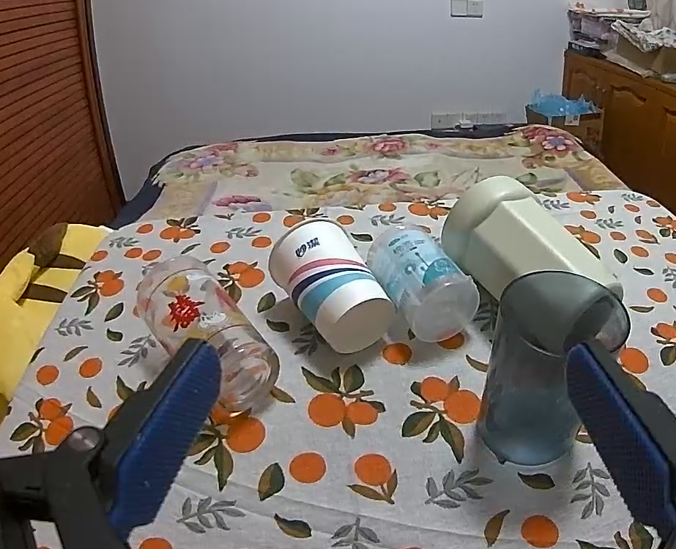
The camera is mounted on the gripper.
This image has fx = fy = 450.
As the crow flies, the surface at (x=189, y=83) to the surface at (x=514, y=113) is 177cm.
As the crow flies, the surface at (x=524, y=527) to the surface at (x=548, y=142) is 142cm.
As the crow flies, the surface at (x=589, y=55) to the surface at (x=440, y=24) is 80cm.
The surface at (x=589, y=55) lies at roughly 183cm from the camera.
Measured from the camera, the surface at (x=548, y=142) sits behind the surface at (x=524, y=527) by 114cm.
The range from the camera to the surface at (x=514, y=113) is 226cm.
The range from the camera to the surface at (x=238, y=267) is 42cm.
